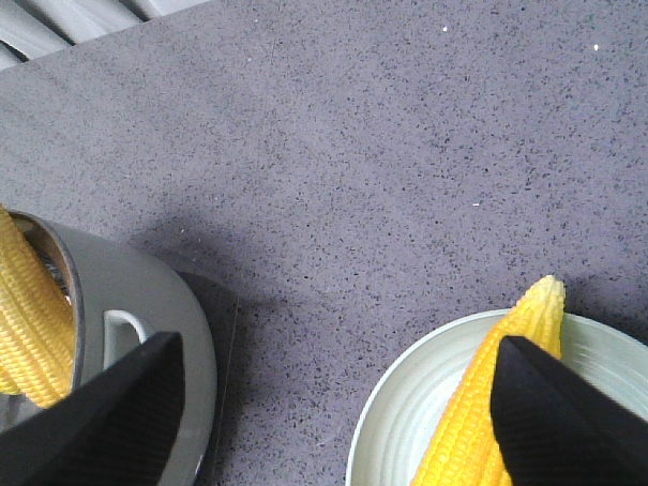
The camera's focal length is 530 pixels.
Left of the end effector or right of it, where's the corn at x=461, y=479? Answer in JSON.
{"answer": "right"}
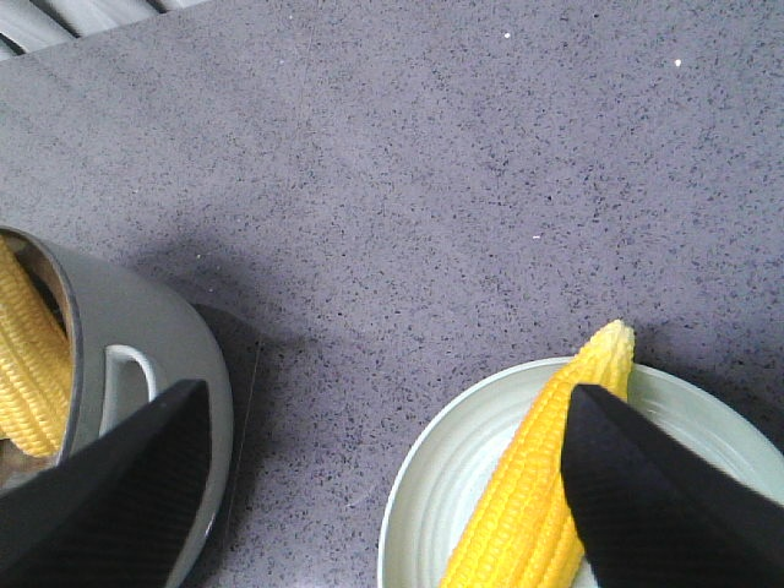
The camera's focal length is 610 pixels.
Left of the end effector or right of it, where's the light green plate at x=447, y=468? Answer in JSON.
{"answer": "right"}
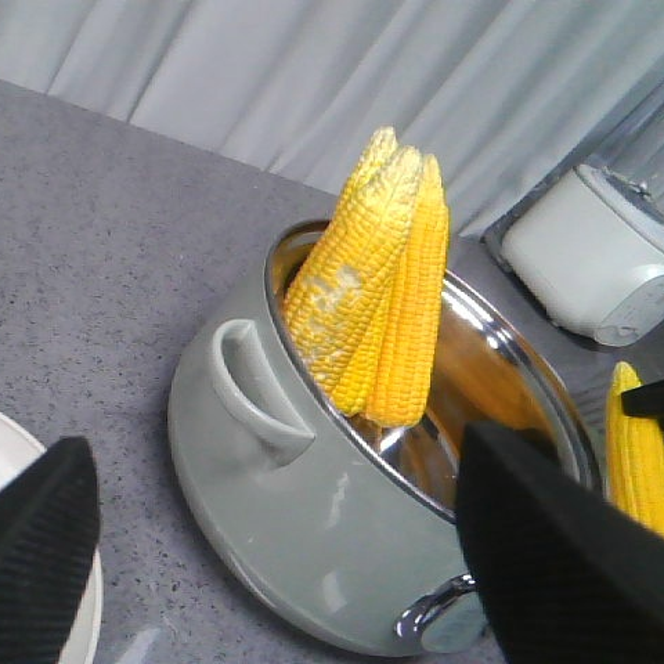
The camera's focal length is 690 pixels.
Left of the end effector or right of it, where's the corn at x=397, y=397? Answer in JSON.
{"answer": "right"}
